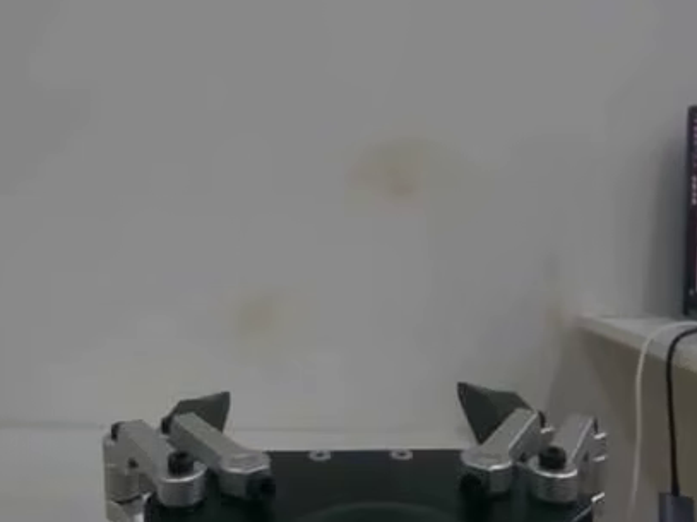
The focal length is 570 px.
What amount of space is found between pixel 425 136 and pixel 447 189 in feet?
0.226

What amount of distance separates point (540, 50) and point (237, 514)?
0.691m

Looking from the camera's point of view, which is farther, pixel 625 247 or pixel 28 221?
pixel 625 247

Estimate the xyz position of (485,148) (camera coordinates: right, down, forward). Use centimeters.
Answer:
(16.5, -13.6, 69.3)

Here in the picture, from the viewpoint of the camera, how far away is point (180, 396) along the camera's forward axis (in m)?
0.662

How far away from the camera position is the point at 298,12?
653 mm

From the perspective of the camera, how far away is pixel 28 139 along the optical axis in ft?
2.056

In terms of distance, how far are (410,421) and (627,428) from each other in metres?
0.278

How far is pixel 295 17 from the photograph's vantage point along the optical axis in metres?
0.653

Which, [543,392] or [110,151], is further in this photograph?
[543,392]

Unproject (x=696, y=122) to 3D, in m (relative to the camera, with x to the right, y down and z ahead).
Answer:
(0.414, -0.165, 0.690)

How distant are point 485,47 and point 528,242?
0.241 meters

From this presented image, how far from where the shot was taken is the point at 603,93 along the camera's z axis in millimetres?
708

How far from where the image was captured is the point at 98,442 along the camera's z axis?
0.602 metres

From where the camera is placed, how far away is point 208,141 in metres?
0.650

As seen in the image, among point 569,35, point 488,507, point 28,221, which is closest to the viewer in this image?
point 488,507

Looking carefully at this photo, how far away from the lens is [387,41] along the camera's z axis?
0.669 meters

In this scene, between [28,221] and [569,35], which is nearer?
[28,221]

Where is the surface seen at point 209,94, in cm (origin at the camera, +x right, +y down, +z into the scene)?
(-16.1, -19.1, 64.7)

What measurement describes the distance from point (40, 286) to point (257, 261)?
253 mm

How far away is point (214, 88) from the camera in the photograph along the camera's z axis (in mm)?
647

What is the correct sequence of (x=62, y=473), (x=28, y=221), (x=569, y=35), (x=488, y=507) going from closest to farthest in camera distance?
(x=488, y=507), (x=62, y=473), (x=28, y=221), (x=569, y=35)

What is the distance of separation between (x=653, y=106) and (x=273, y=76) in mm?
471
